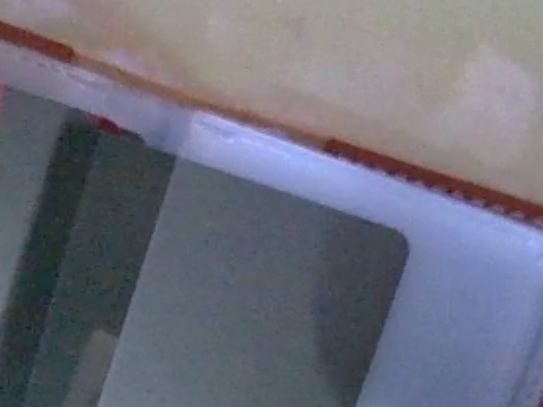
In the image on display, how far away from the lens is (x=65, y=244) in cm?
11.4

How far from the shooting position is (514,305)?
0.100 meters

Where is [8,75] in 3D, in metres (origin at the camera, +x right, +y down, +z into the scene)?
(-0.038, -0.018, 0.118)

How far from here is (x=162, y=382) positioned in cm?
10.8

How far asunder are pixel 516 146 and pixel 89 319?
6.8 cm

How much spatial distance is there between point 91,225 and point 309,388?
0.129 feet

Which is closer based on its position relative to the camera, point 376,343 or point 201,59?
point 376,343

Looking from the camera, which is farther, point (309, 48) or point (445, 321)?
point (309, 48)

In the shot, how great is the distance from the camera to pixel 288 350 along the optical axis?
0.342 feet

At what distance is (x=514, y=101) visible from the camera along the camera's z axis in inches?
4.56

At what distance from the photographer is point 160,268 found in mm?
110

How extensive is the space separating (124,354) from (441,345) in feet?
0.148

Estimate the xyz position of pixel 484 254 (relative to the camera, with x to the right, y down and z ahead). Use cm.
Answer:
(2.8, 0.7, 10.1)

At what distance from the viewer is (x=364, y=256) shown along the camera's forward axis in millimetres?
103

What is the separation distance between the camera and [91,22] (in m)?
0.137

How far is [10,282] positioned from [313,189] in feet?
0.155

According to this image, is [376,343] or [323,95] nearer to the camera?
[376,343]

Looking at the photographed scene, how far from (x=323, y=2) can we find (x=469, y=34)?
2.3 cm

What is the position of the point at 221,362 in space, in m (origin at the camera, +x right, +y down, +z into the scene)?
(-0.007, 0.022, 0.107)

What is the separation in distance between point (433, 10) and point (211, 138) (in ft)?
0.132

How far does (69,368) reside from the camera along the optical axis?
0.112 meters
